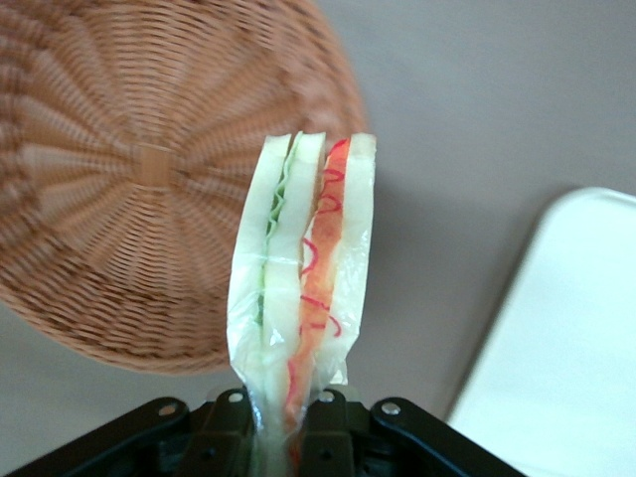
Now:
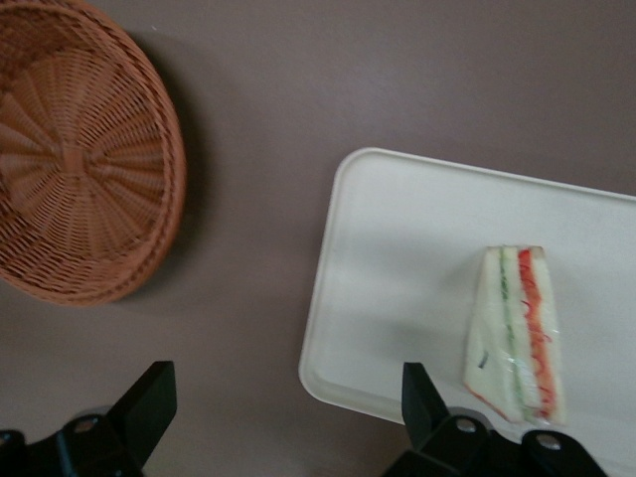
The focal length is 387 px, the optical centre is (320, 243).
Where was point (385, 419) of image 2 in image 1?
out of view
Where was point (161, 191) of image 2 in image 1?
hidden
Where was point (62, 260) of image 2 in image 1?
[121, 301]
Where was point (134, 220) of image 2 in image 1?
hidden
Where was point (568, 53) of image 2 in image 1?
out of view
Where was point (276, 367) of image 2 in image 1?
hidden
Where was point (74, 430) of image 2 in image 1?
on the gripper
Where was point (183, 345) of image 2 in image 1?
hidden
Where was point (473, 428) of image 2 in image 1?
on the gripper
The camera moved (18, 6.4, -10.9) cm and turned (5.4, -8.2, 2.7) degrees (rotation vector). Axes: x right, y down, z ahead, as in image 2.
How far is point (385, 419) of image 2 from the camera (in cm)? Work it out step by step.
Same point in image 1: out of view, so can't triangulate
Depth by eye ~ 41.0 cm
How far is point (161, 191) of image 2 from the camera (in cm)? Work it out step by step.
Same point in image 1: hidden, so can't triangulate
Depth by eye ~ 38.9 cm
